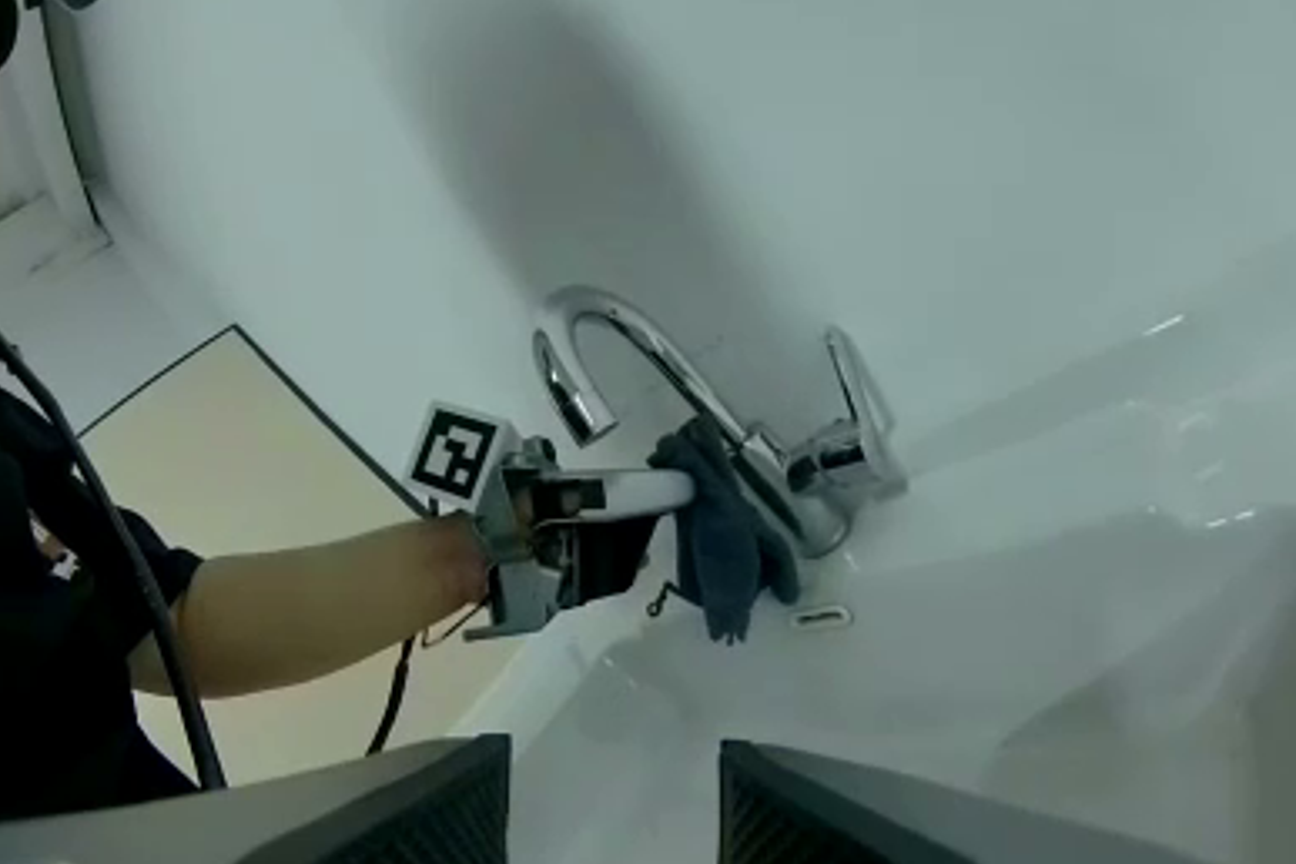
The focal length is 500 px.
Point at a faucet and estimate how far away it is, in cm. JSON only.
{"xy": [678, 373], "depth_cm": 34.1}
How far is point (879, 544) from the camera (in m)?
0.327
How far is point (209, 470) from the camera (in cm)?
93.2
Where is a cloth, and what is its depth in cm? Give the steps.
Location: (721, 530)
Edges: (679, 555), (756, 502)
Size in pixels = √((756 − 679)² + (555 − 502)²) = 93 px
Real size ≈ 6.1 cm
Depth = focal length × real size / size in pixels = 500 × 6.1 / 93 = 32.8 cm
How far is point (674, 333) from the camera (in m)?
0.411
